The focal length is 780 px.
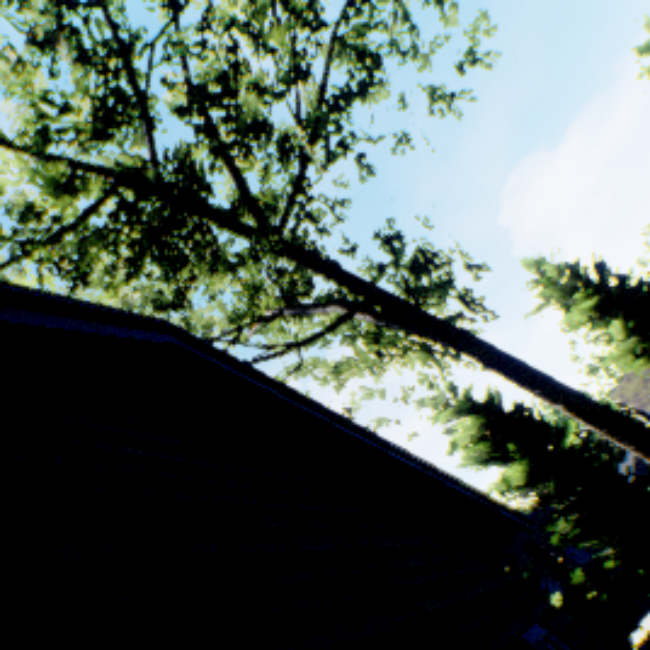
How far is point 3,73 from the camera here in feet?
54.3

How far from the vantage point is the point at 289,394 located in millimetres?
6732

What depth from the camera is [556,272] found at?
3221 cm

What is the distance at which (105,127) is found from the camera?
1620cm

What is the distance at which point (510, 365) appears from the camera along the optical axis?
1758 cm
